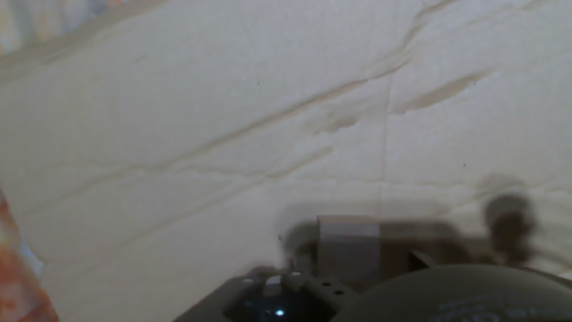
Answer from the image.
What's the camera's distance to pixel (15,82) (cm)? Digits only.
25
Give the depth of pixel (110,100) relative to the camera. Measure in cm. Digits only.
25
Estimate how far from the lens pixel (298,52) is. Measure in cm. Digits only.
24
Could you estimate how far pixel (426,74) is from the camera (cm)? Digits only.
24
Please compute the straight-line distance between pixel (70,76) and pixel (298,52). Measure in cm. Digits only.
13
